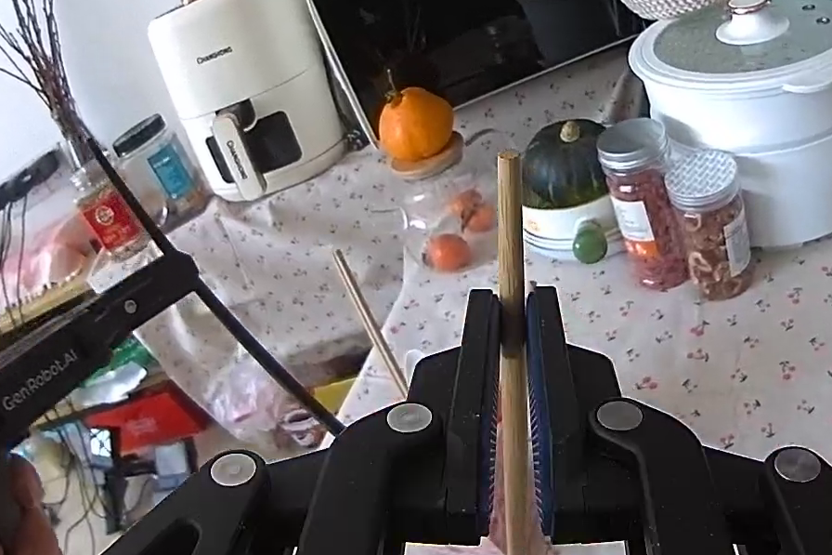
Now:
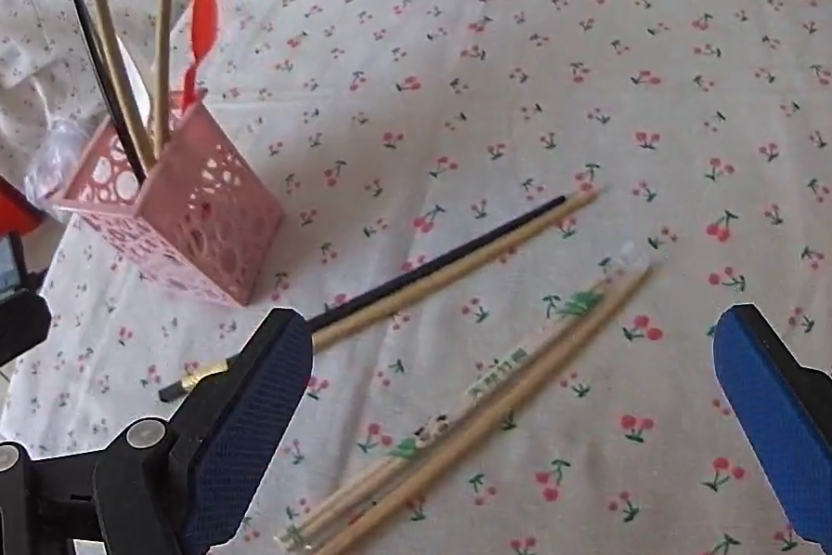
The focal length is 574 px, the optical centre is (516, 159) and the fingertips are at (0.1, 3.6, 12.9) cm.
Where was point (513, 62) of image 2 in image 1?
[732, 364]
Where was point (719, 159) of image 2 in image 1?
out of view
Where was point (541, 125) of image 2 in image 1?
[761, 417]
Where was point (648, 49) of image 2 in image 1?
out of view
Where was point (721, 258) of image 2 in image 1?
out of view
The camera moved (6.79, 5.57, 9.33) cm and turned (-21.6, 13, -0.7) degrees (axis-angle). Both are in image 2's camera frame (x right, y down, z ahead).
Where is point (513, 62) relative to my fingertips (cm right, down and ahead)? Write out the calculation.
In image 1: (732, 364)
Lens distortion: too large to triangulate
Estimated depth ≈ 35.7 cm
Right of the camera = (x - centre x) × depth / focal length = (513 - 516) × 35.7 / 574 = -0.2 cm
Down from the camera = (y - centre y) × depth / focal length = (62 - 159) × 35.7 / 574 = -6.0 cm
From the fingertips = (right, down, depth) - fingertips = (-0.2, -6.0, 35.7) - (0.1, 3.6, 12.9) = (-0.3, -9.6, 22.8) cm
Between the fingers? no
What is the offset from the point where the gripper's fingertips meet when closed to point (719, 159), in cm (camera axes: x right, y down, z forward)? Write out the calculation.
In image 1: out of view, so can't triangulate
Estimated depth ≈ 28.6 cm
Right of the camera ≈ 10.6 cm
Down from the camera ≈ 0.0 cm
From the fingertips = (right, down, depth) - fingertips = (10.6, 0.0, 28.6) - (0.1, 3.6, 12.9) = (10.5, -3.6, 15.7) cm
Between the fingers? no
